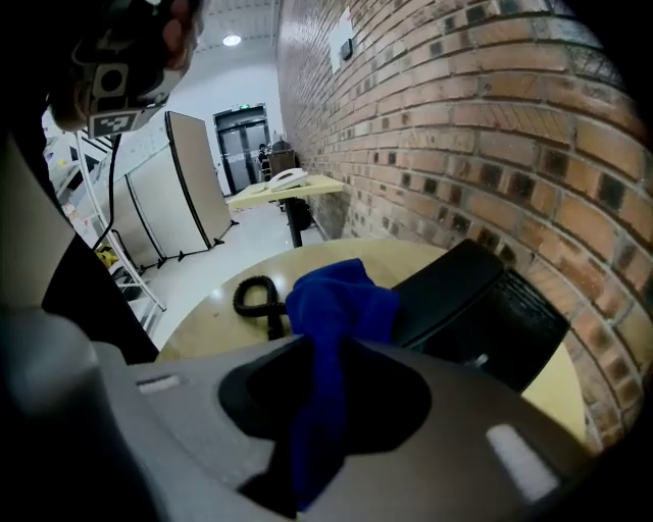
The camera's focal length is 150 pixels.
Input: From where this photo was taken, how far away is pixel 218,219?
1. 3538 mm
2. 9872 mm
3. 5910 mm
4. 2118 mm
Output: 4
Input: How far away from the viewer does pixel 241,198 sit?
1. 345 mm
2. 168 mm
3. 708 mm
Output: 3
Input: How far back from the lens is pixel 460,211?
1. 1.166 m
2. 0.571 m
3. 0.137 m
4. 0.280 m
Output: 4
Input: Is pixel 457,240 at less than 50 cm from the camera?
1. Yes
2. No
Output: 1
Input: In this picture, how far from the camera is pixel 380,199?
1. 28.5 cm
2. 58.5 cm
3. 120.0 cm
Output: 2
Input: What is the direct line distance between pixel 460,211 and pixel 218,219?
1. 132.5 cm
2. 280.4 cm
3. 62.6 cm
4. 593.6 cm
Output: 2
